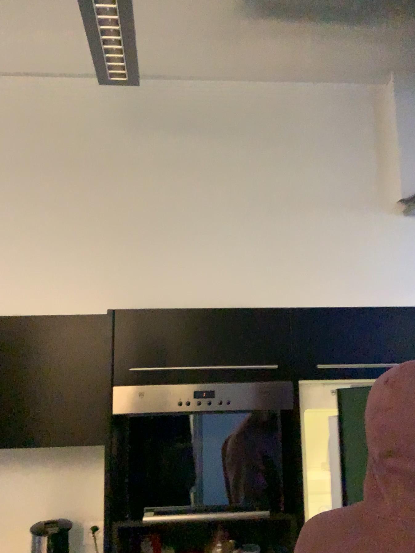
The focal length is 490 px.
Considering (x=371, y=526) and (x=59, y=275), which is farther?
(x=59, y=275)

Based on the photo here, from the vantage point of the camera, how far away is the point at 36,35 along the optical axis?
222 cm

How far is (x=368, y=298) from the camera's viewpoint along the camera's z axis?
2205 mm

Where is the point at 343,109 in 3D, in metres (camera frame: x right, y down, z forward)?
(0.65, -0.79, 2.32)

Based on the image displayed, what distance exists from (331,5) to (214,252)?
122 centimetres

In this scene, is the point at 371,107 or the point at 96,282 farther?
the point at 371,107

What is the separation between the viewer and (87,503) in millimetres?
2012

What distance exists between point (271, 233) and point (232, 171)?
1.11 ft

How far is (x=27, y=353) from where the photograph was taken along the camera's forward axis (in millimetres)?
1717

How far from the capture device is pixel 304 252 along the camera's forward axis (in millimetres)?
2208

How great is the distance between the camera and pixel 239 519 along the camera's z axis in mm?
1875

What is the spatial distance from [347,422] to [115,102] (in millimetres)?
1741

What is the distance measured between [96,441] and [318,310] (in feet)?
2.92

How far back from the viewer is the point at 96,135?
7.20ft

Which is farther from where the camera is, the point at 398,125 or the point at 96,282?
the point at 398,125

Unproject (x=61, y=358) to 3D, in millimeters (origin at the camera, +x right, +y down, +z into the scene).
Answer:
(-506, 285, 1725)

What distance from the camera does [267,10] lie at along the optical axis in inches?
86.9

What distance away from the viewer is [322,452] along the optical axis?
53.4 inches

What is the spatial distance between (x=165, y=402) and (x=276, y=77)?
5.29 feet

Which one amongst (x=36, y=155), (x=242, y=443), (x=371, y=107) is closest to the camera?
(x=242, y=443)

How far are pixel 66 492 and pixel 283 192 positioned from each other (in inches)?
61.6

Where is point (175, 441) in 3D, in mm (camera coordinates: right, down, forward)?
(-208, 1057, 3185)

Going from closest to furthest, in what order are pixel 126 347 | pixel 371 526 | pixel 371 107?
1. pixel 371 526
2. pixel 126 347
3. pixel 371 107
